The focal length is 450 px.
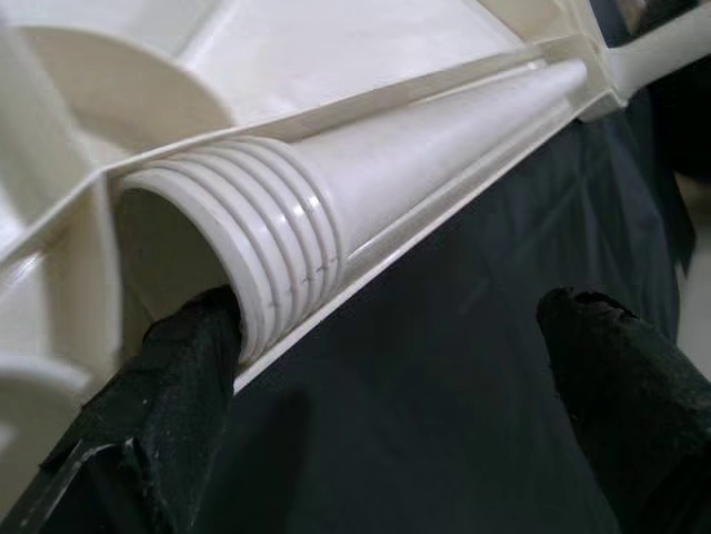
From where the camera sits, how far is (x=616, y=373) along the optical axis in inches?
2.90

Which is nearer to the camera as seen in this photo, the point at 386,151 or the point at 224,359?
the point at 224,359

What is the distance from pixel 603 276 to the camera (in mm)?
344

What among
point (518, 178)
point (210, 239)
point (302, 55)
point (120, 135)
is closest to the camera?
point (210, 239)

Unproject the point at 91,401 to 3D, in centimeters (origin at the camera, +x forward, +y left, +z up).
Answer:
(6.5, 3.8, -2.0)

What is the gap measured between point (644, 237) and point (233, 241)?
1.548 feet

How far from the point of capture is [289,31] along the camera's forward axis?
0.595ft

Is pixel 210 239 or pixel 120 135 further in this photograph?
pixel 120 135

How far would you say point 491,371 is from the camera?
0.720ft

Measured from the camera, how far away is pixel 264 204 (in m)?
0.089

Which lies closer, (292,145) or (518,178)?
(292,145)

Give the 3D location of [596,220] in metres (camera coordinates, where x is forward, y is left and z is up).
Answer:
(0.359, -0.193, 0.034)

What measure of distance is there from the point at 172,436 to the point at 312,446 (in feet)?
0.302

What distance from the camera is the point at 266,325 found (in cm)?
9.1

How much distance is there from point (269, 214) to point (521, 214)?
0.724ft

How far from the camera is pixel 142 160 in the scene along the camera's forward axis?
0.298 ft

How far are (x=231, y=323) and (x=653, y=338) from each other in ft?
0.244

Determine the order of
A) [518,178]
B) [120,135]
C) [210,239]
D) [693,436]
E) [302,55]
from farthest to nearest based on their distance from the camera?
1. [518,178]
2. [302,55]
3. [120,135]
4. [210,239]
5. [693,436]

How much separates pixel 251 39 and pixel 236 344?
0.421 ft

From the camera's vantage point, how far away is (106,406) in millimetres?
63

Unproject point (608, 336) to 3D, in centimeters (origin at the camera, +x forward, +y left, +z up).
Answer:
(7.8, -4.4, -1.3)

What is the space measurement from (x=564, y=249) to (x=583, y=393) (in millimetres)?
247

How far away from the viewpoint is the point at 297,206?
3.66 inches
